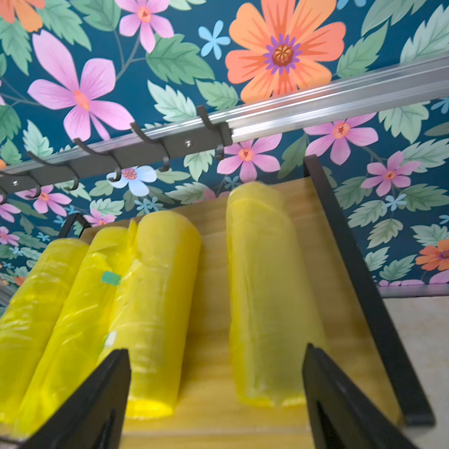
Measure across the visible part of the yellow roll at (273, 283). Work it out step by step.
Real size ≈ 14.2 cm
Opposite edges: (266, 186), (283, 405)
Apparent size = √((283 − 266)² + (405 − 186)²) = 220 px
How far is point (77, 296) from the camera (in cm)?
19.2
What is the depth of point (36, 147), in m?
0.386
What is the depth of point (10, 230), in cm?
55.4
